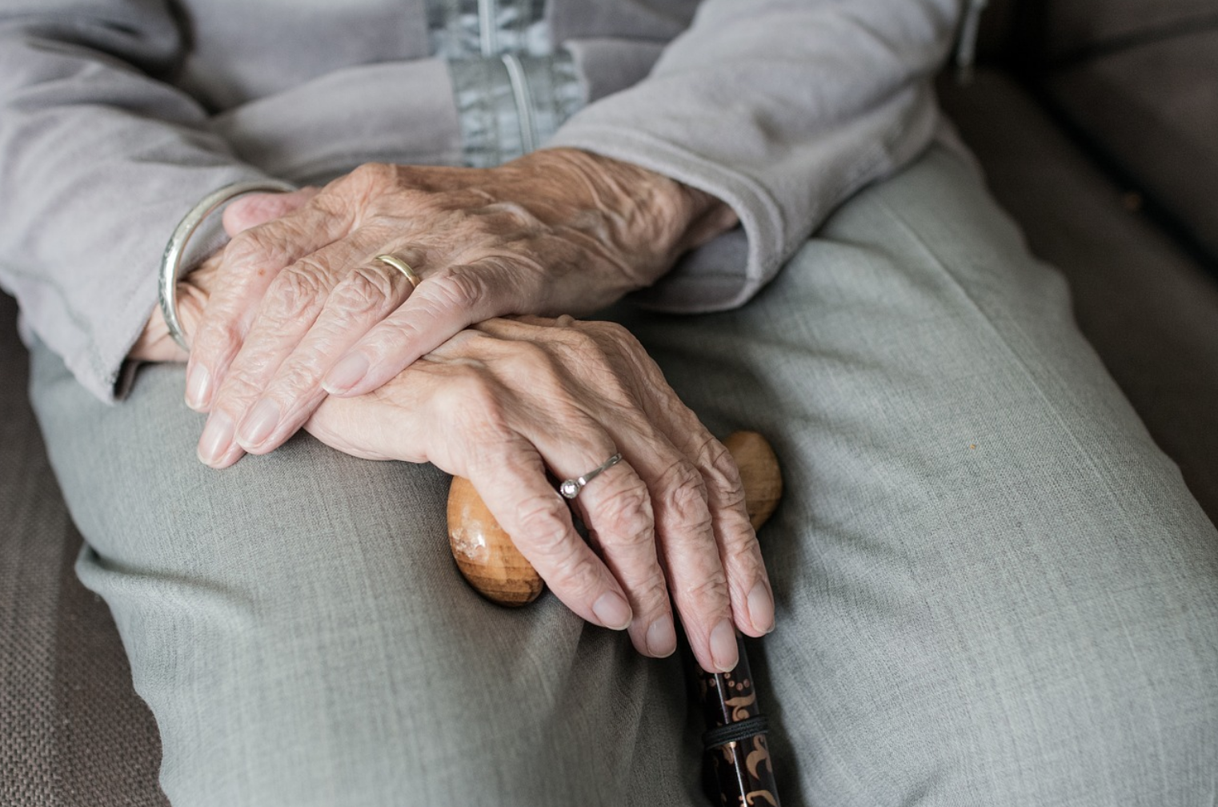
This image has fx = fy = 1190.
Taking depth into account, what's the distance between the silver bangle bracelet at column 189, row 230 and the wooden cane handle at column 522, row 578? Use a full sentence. The estimated distance from the wooden cane handle at column 522, row 578 to the silver bangle bracelet at column 189, row 230 is 176 mm.
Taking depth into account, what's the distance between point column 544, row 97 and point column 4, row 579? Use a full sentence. The estimated distance from point column 4, row 579 to point column 544, row 97 is 304 mm.
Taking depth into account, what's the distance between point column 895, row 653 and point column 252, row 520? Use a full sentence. The estimated distance from point column 252, row 520 to point column 895, row 653 is 211 mm.
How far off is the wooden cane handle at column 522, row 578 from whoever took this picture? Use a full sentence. Looking through the camera, the wooden cane handle at column 522, row 578 is about 370 mm away.
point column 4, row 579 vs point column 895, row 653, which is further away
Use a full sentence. Comparing how far point column 4, row 579 and point column 895, row 653 are from the camera, the farther is point column 4, row 579.
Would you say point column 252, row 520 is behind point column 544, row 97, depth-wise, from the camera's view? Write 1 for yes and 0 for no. 0
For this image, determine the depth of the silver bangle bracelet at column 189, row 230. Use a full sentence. The distance between the lens and the silver bangle bracelet at column 189, row 230 is 424 mm.
